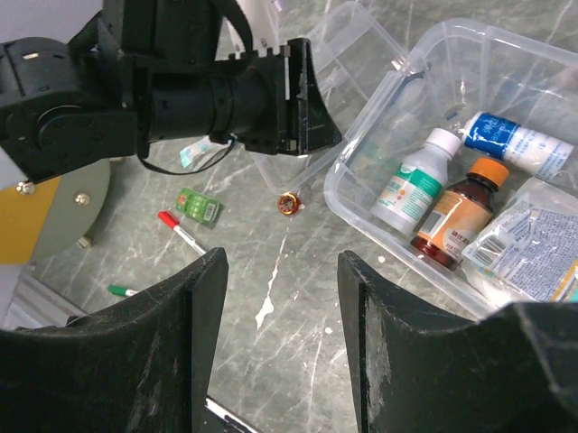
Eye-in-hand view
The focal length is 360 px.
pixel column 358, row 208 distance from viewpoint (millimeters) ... 320
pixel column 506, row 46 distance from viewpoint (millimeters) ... 233
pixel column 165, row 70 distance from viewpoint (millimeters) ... 225
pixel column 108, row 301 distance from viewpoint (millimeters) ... 547
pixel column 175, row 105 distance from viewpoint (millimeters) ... 246
